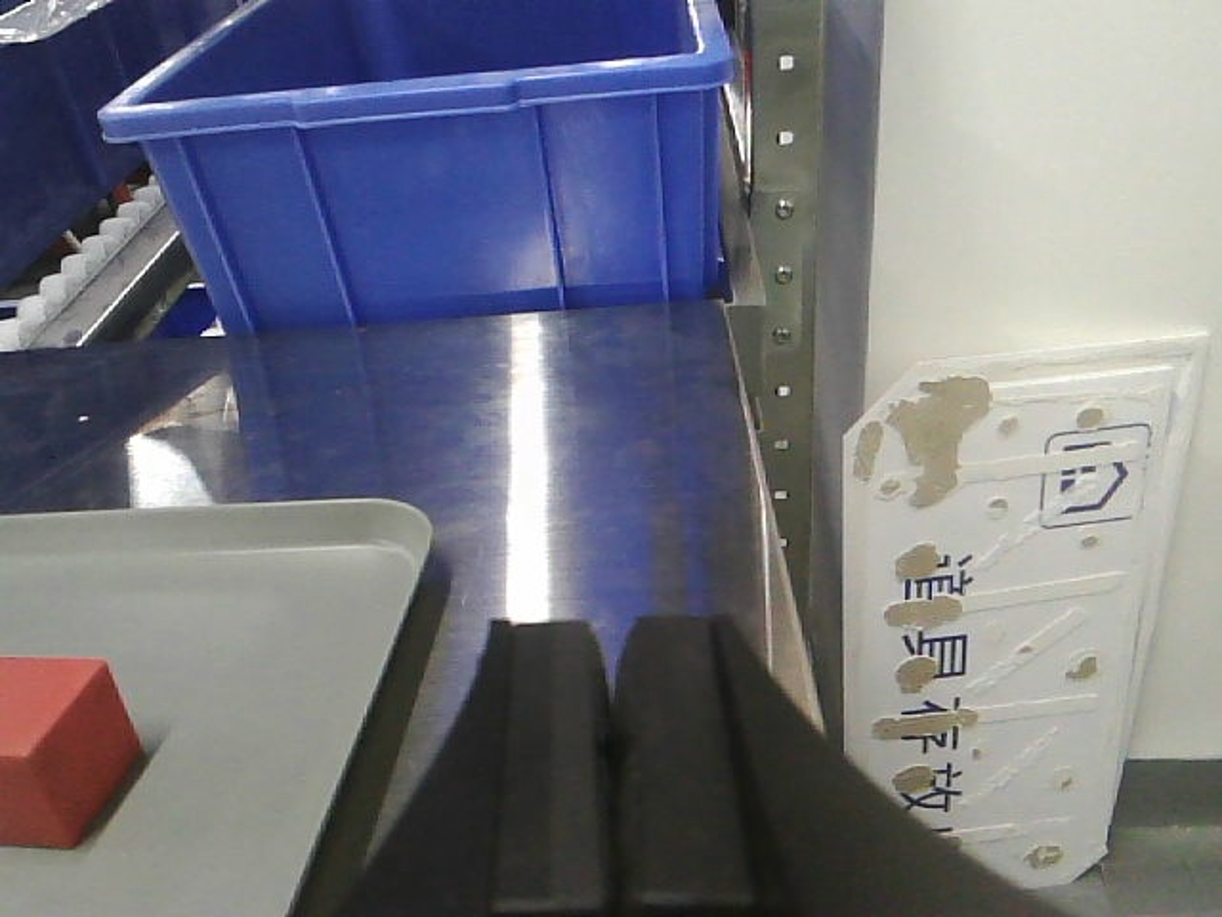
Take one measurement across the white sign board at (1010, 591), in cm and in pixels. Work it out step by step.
Actual size ≈ 31.2 cm
Edge pixels: (844, 559), (1151, 618)
Size in the image = √((1151 − 844)² + (618 − 559)²) = 313 px
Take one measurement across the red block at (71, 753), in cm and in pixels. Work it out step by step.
Actual size ≈ 5.1 cm
Edge pixels: (71, 658), (71, 847)
Size in the image = 847 − 658 = 189 px
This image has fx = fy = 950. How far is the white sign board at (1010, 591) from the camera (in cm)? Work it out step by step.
Depth = focal length × actual size ÷ size in the image = 950 × 31.2 ÷ 313 = 94.7 cm
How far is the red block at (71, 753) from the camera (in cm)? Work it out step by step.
Depth = focal length × actual size ÷ size in the image = 950 × 5.1 ÷ 189 = 25.6 cm
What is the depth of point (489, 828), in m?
0.08
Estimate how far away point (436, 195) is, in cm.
55.9
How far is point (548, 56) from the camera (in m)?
0.91
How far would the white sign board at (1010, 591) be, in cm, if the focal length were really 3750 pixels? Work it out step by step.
Depth = focal length × actual size ÷ size in the image = 3750 × 31.2 ÷ 313 = 373.8 cm
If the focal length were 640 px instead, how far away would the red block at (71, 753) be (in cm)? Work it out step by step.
Depth = focal length × actual size ÷ size in the image = 640 × 5.1 ÷ 189 = 17.3 cm
